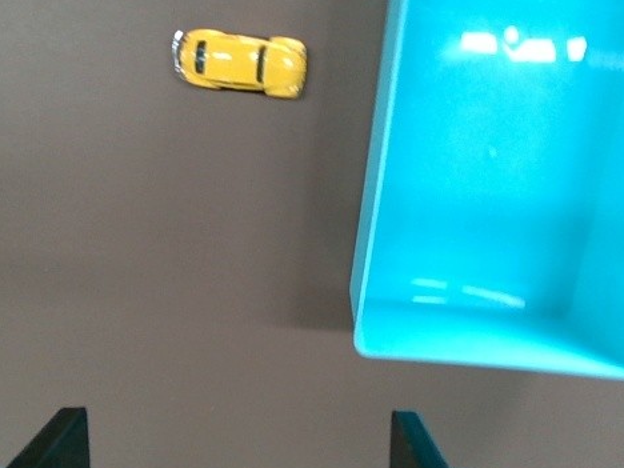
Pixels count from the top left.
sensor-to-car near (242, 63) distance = 420 mm.
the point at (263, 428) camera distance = 539 mm.
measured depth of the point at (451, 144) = 476 mm.
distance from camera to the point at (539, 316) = 507 mm.
